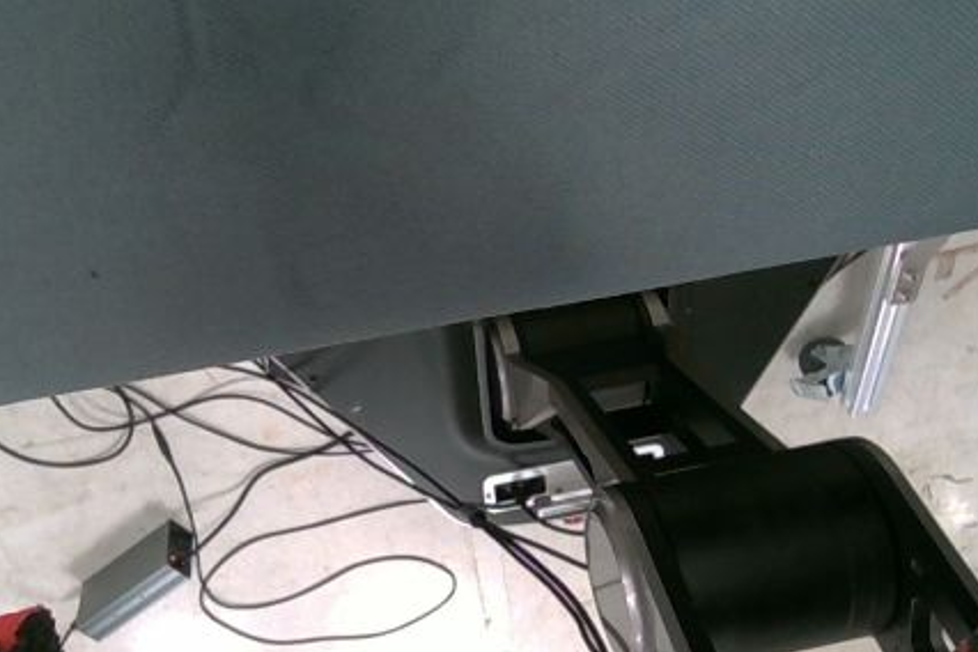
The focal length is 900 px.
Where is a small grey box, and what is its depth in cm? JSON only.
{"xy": [136, 579], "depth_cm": 132.9}
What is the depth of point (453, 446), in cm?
91.8
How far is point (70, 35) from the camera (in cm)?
16.0
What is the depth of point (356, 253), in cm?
19.4
